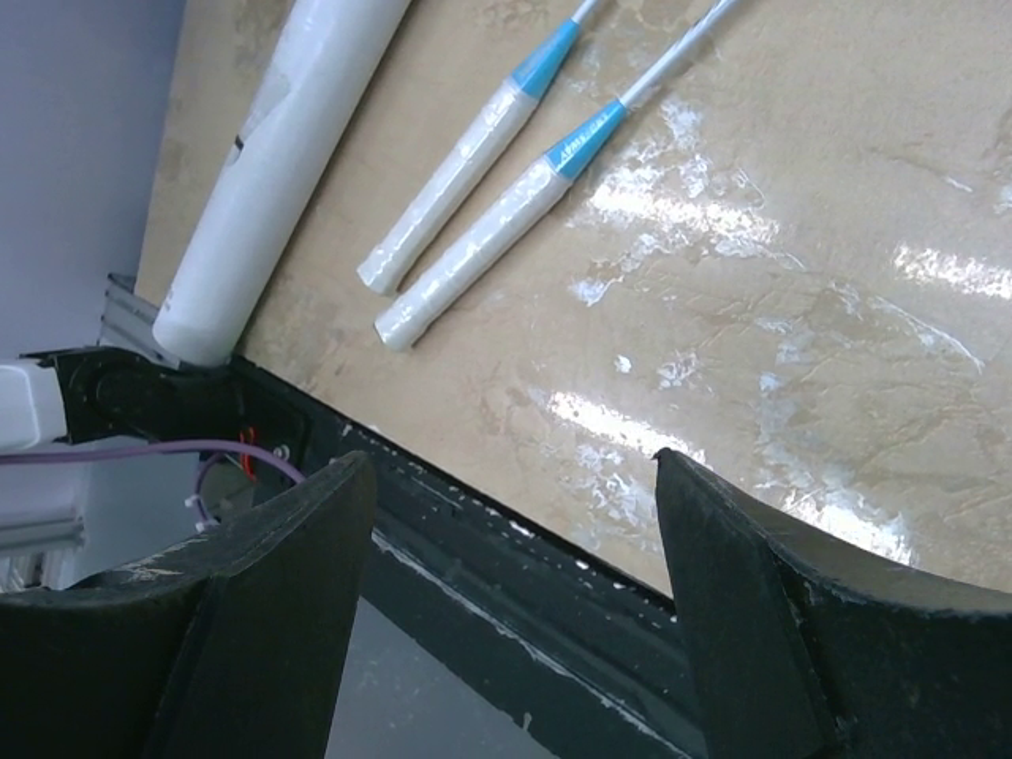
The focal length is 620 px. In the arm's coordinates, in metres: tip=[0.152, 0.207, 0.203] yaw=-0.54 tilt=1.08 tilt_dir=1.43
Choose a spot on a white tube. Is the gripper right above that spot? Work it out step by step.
White tube: at (332, 43)
Going straight down, the gripper lands at: (744, 448)
Offset right in the image ≈ -0.243 m
Offset up in the image ≈ 0.267 m
Image right, in the arm's axes = (cos(yaw), sin(yaw)) = (cos(-0.54), sin(-0.54)) = (0.858, -0.514)
Image up, in the arm's axes = (-sin(yaw), cos(yaw)) = (0.514, 0.858)
Move = offset right × image right + offset up × image up = -0.243 × (0.858, -0.514) + 0.267 × (0.514, 0.858) = (-0.071, 0.354) m
Target = tip + move = (0.152, 0.207) + (-0.071, 0.354) = (0.081, 0.561) m
Distance to move = √((-0.071)² + 0.354²) = 0.361 m
Lined up (within 0.02 m)? 0.361 ≥ 0.02, so no
